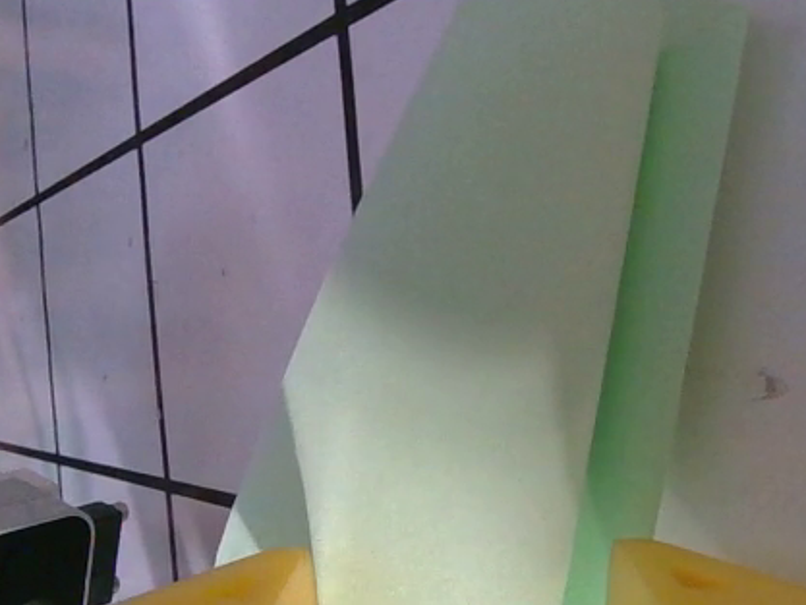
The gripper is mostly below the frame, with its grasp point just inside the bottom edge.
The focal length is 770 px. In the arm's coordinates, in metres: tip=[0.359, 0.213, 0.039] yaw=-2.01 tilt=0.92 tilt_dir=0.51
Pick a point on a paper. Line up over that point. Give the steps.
Paper: pixel (480, 354)
Going straight down, the gripper lands at: (457, 585)
Offset right in the picture ~ 0.003 m
Offset up in the picture ~ 0.029 m
Picture right, in the arm's axes = (cos(yaw), sin(yaw)) = (cos(-2.01), sin(-2.01)) = (-0.425, -0.905)
Picture up, in the arm's axes = (-sin(yaw), cos(yaw)) = (0.905, -0.425)
Move = offset right * picture right + offset up * picture up = 0.003 * (-0.425, -0.905) + 0.029 * (0.905, -0.425) = (0.025, -0.015) m
New position = tip + move = (0.359, 0.213) + (0.025, -0.015) = (0.384, 0.198) m
Length of the move = sqrt(0.025**2 + (-0.015)**2) = 0.029 m
Lined up already (within 0.02 m)? 0.029 >= 0.02, so no
